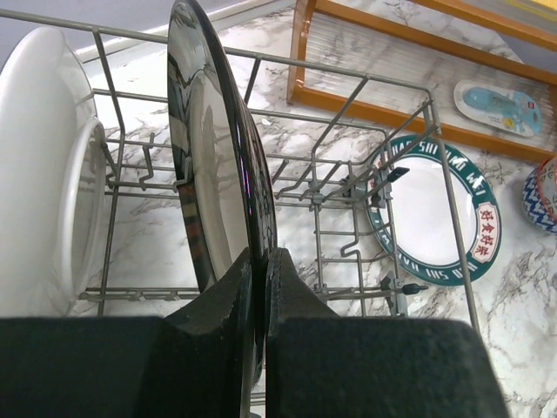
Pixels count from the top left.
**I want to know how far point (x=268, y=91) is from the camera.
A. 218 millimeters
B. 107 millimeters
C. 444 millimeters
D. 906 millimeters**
C. 444 millimeters

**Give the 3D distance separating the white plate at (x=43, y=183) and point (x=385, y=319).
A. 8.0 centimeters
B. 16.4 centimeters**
B. 16.4 centimeters

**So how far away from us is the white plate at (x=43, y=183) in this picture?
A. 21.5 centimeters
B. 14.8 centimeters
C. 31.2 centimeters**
B. 14.8 centimeters

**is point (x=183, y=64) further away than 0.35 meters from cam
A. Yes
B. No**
B. No

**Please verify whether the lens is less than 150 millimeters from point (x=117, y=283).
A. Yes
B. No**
B. No

